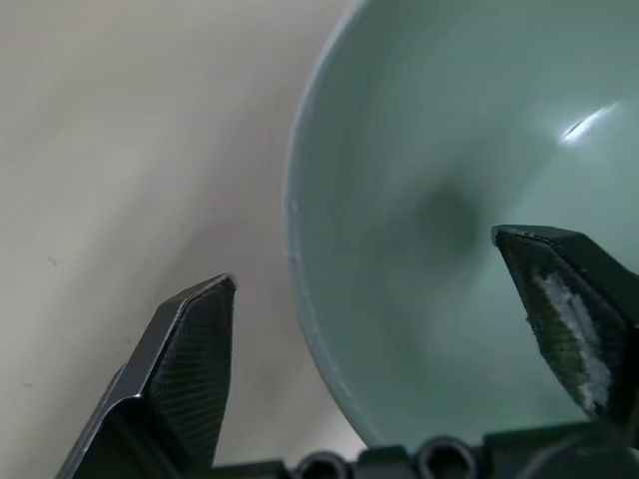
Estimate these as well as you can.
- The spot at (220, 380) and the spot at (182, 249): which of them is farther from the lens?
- The spot at (182, 249).
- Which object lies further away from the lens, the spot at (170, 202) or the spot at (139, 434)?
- The spot at (170, 202).
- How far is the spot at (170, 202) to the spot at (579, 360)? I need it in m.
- About 0.117 m.
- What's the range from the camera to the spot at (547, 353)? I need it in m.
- About 0.083 m.
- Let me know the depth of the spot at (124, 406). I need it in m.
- About 0.061 m.
